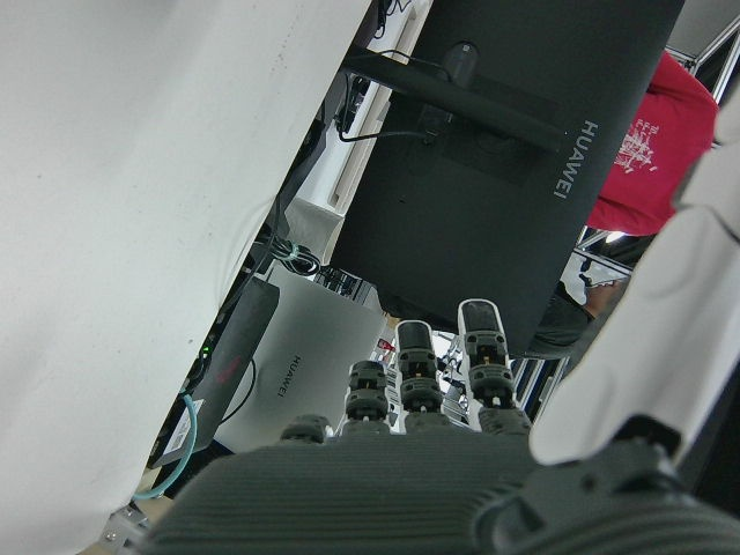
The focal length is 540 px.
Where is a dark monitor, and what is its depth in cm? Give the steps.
Location: (476, 211)
Edges: (395, 93), (602, 185)
Size in pixels = sqrt((602 - 395)^2 + (185 - 93)^2) = 227 px
Physical size: about 31.3 cm
Distance = focal length * physical size / size in pixels = 540 * 31.3 / 227 = 74.5 cm
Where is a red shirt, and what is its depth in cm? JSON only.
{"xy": [672, 130], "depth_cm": 139.6}
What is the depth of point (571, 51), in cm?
71.5
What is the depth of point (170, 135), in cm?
34.8
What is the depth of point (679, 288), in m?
0.081
